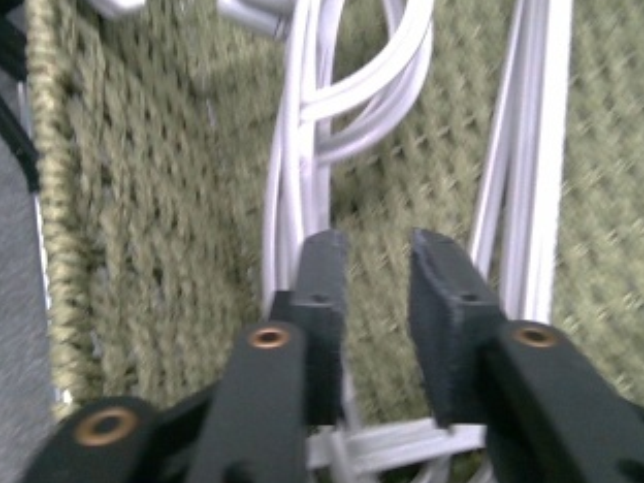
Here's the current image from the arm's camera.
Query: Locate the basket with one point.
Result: (x=149, y=201)
